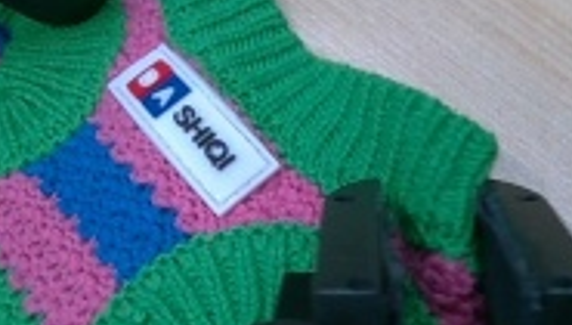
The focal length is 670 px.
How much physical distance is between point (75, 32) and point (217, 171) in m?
0.050

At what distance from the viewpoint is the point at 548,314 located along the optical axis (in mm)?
67

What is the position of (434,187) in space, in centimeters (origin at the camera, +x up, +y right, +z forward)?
(-0.4, 2.2, 9.5)

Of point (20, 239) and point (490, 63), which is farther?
point (490, 63)

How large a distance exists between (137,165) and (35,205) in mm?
17

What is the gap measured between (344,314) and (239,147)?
4.6cm

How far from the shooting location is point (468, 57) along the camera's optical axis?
133 mm

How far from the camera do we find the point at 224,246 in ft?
0.324

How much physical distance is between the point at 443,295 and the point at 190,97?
56 millimetres

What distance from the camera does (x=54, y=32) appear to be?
5.44 inches

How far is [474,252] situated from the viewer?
0.090 m

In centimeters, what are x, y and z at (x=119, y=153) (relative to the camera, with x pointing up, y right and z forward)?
(0.1, -2.7, 11.4)

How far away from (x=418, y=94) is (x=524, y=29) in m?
0.041

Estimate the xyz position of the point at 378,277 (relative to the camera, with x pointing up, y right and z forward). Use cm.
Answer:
(-1.2, 1.0, 7.2)

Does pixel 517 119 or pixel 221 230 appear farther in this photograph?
pixel 517 119

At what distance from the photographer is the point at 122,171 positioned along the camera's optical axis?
111mm

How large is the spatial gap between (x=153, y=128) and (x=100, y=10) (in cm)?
3.6

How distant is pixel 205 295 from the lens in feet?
0.312

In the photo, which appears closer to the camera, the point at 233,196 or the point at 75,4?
the point at 233,196

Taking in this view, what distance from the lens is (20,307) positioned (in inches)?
3.99

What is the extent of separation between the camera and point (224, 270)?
0.096 metres
